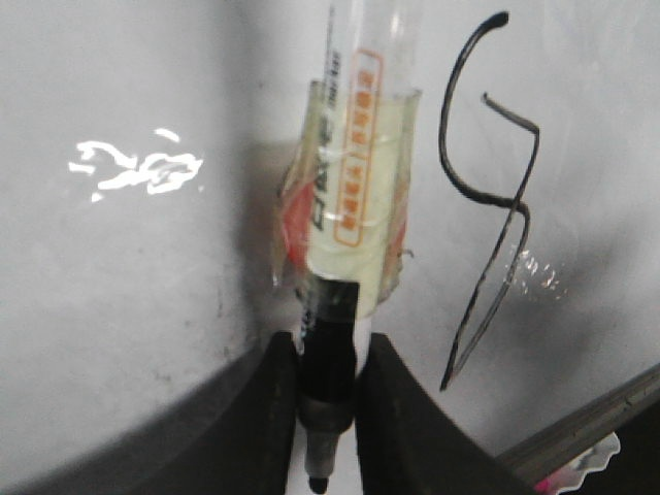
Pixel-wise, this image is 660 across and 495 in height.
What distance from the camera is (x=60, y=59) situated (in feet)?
0.299

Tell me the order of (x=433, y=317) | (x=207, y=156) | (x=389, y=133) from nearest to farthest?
1. (x=389, y=133)
2. (x=207, y=156)
3. (x=433, y=317)

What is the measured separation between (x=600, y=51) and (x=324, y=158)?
15.4cm

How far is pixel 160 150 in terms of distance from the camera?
104mm

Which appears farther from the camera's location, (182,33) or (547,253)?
(547,253)

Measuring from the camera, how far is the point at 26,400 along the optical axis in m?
0.099

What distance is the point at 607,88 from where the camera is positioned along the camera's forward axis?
0.198 meters

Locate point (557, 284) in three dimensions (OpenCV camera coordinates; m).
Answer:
(0.091, 0.023, 0.205)

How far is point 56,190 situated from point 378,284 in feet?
0.205

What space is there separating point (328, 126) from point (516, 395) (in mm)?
163

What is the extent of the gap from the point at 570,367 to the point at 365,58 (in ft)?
0.645

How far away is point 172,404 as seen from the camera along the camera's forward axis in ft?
0.383

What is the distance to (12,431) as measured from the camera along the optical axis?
0.324 feet

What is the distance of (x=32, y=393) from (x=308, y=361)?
0.054 metres

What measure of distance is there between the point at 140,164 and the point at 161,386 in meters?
0.050

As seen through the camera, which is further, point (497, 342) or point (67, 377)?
point (497, 342)

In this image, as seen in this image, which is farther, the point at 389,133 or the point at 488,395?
the point at 488,395

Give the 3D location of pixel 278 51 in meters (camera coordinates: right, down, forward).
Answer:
(-0.012, -0.040, 0.115)

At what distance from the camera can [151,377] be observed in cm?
11.3

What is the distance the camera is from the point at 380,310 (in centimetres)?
14.9

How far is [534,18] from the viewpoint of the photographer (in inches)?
6.47

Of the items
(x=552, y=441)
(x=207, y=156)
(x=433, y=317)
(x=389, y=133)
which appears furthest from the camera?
(x=552, y=441)

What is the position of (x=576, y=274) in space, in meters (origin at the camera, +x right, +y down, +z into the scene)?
(0.102, 0.020, 0.213)
